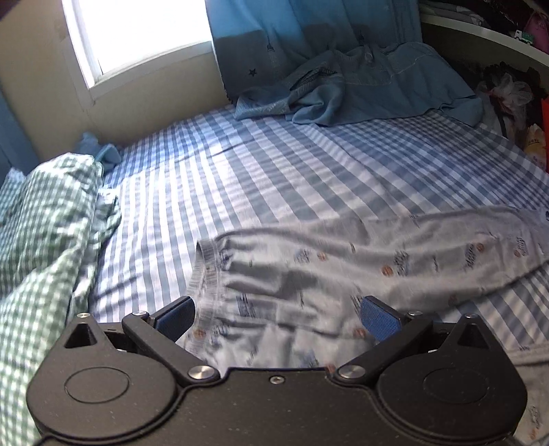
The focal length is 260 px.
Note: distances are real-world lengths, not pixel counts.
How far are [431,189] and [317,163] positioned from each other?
256 mm

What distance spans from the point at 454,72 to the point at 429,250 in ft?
2.774

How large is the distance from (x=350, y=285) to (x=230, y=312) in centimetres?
16.2

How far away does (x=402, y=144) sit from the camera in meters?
0.572

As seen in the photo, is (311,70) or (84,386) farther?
(311,70)

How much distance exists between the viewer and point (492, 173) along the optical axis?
47.4 cm

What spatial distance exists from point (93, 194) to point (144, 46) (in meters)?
0.701

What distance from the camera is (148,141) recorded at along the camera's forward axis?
78.7 cm

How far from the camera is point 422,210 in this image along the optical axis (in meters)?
0.423

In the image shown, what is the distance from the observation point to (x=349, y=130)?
0.643 m

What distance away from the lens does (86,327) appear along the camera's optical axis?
0.240 ft

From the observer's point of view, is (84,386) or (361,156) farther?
(361,156)

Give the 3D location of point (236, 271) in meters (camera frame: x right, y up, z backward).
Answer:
(-0.062, -0.049, -0.377)

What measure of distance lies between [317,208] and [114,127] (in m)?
0.818

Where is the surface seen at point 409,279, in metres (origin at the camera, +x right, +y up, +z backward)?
(0.190, -0.060, -0.335)

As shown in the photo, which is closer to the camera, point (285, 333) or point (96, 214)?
point (285, 333)

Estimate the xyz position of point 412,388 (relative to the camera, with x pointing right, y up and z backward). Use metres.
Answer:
(0.032, -0.035, -0.047)

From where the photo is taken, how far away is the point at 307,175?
0.526m

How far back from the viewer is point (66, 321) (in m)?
0.295

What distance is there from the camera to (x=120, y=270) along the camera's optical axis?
41.8cm

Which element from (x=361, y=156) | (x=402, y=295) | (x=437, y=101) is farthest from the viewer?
(x=437, y=101)

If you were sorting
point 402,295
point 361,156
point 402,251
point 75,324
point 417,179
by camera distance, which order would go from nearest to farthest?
point 75,324
point 402,295
point 402,251
point 417,179
point 361,156

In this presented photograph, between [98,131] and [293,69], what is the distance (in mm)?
801
